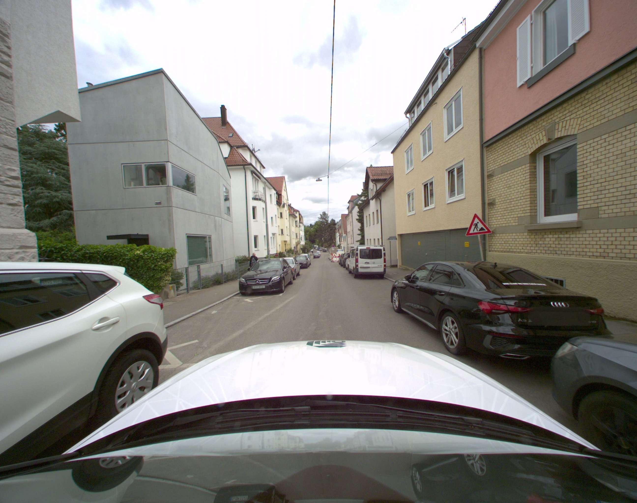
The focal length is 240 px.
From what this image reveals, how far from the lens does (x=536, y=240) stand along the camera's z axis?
6420 millimetres

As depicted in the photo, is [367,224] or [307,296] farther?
[367,224]

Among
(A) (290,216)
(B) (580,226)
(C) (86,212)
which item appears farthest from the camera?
(A) (290,216)

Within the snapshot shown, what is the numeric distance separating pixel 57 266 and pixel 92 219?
12683 millimetres

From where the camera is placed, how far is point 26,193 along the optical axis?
466 cm

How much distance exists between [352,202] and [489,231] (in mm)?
41587

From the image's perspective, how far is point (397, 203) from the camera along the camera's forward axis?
717 inches

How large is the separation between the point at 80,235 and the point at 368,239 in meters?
25.2

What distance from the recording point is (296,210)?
63.7 m

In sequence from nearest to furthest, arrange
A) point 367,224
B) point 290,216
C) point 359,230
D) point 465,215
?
1. point 465,215
2. point 367,224
3. point 359,230
4. point 290,216

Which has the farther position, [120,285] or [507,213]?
[507,213]

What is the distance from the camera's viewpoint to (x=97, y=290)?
218cm

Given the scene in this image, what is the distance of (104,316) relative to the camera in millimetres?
2041

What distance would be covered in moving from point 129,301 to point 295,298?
6256 mm

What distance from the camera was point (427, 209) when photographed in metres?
12.9

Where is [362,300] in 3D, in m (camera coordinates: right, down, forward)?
(1.31, 1.63, 7.84)

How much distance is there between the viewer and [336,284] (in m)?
11.9

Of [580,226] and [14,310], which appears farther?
[580,226]

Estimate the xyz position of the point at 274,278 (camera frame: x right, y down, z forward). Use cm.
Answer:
(-194, 115, 963)

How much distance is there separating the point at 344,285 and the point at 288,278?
273cm

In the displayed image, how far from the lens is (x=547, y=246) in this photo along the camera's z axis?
612cm

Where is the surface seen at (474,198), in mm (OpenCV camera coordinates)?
(5637, -1901, 8851)

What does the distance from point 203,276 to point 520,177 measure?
14664mm
